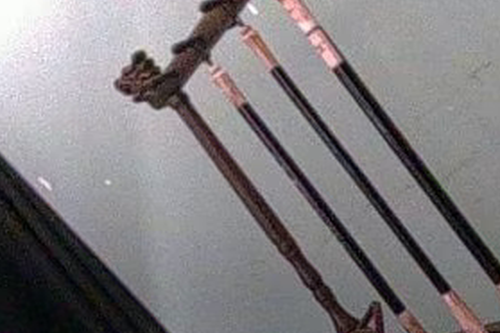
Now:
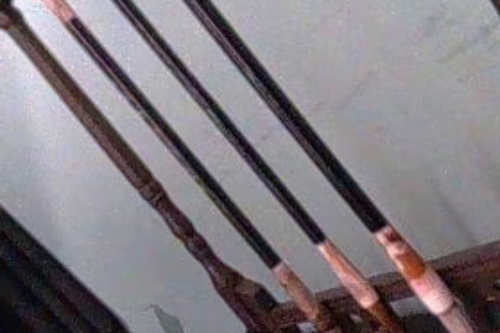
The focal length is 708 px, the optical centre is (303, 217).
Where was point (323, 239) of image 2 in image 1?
[448, 289]
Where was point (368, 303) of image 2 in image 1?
out of view
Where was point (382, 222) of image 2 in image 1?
out of view
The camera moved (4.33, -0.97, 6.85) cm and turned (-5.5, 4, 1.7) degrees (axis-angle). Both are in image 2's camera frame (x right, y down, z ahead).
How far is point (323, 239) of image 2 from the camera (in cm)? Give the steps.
Match in image 1: (448, 289)
Lens distortion: small
Without the rotation = (448, 289) rotated by (5.5, -4, -1.7) degrees = (398, 217)
Disparity in x = 398 - 323 = 75 px
Pixels from centre = 398 - 303 = 95 px
Depth = (focal length * move right - pixels from centre * move ahead) / disparity = (708 * 4.33 - 95 * 6.85) / 75 = (3065.64 - 650.75) / 75 = 2414.89 / 75 = 32.2 cm
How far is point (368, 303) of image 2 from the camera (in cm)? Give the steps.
Match in image 1: out of view, so can't triangulate
Depth ≈ 33.0 cm
